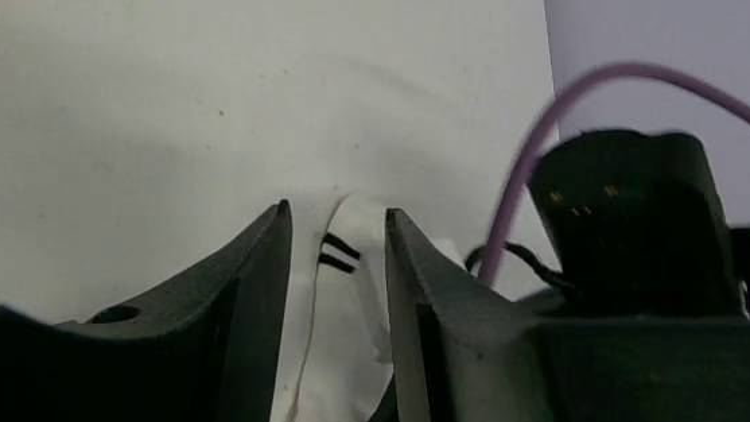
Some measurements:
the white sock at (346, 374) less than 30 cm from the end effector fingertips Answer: yes
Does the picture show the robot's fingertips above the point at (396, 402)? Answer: yes
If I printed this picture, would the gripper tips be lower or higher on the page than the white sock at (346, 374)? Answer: higher
